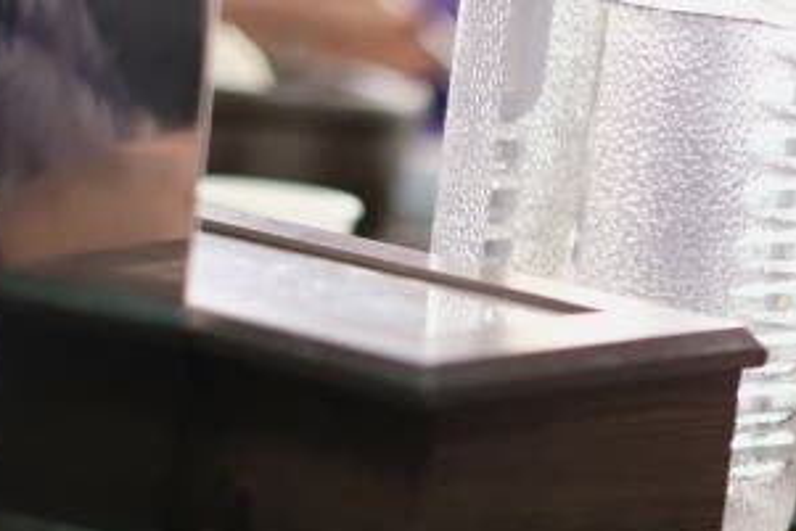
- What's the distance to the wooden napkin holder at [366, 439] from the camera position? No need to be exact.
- 968 mm
